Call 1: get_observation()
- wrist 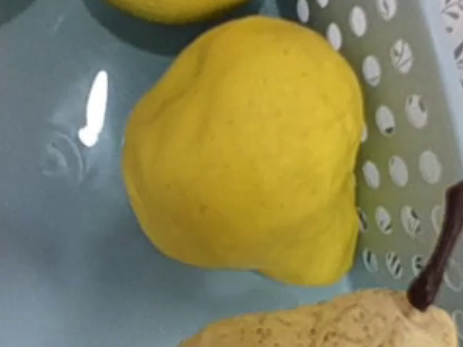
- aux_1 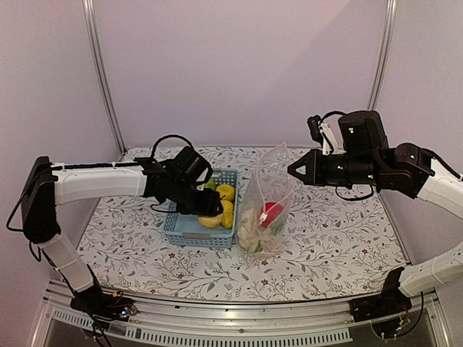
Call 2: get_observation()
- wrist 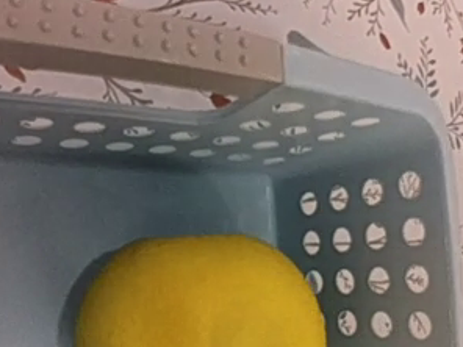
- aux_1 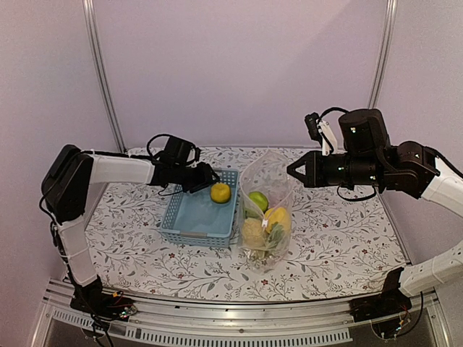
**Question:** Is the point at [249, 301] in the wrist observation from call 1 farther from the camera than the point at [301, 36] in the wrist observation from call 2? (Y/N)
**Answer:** N.

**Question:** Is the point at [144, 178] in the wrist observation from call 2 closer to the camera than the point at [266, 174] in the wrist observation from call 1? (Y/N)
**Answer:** N.

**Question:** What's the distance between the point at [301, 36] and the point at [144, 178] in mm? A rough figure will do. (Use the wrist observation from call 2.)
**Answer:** About 106 mm.

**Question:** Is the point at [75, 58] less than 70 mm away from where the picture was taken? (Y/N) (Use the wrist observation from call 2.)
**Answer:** N.

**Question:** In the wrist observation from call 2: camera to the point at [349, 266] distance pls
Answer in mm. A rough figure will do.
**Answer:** About 179 mm.

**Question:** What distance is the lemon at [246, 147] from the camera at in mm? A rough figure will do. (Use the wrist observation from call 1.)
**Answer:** About 128 mm.

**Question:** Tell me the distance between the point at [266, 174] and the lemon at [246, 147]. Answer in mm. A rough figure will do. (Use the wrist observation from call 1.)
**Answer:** About 8 mm.

